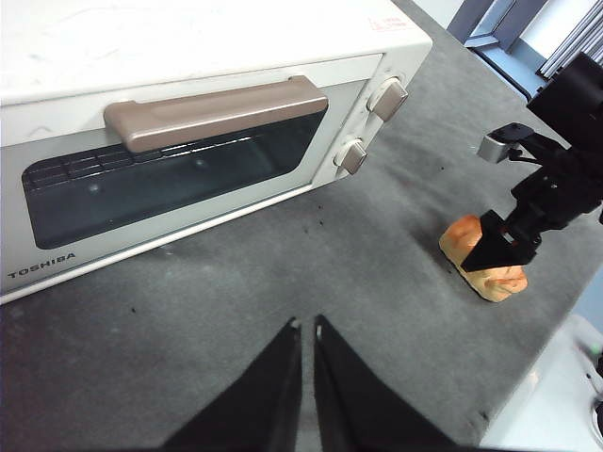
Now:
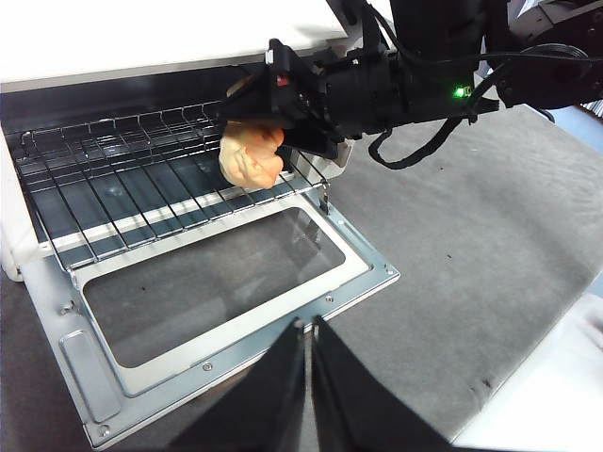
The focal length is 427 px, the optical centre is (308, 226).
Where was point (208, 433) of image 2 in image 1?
on the gripper
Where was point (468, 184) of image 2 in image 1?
[468, 188]
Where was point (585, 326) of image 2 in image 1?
[572, 348]
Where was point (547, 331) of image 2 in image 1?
[538, 356]
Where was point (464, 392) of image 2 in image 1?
[463, 426]
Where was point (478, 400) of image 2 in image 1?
[476, 435]
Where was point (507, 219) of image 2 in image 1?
hidden
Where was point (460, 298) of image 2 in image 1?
[459, 319]
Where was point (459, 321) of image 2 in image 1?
[458, 346]
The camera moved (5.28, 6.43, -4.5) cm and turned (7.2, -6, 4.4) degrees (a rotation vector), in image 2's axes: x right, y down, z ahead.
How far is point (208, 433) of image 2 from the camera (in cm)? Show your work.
Match in image 1: it moves with the camera, so can't triangulate
Depth ≈ 6.8 cm
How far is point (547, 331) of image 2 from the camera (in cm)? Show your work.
Match in image 1: (538, 356)
Lens distortion: small
Without the rotation = (538, 356) rotated by (-7.2, 6, -4.4) degrees = (625, 406)
Disparity in x = 625 − 547 = 78 px
Pixels from centre = 625 − 308 = 317 px
Depth = (focal length × move right − pixels from centre × move ahead) ÷ disparity = (427 × 5.28 − 317 × (-4.5)) ÷ 78 = (2254.56 − (-1426.5)) ÷ 78 = 3681.06 ÷ 78 = 47.2 cm
